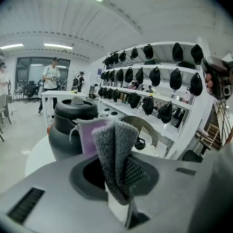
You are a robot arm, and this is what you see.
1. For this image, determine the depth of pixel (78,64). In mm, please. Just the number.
3304
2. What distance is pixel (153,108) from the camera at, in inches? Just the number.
34.8
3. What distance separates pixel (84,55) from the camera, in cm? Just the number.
309.9
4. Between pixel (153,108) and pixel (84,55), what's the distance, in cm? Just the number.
494.7
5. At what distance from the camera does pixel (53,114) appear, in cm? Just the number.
158.5
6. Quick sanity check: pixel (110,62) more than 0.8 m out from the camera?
yes
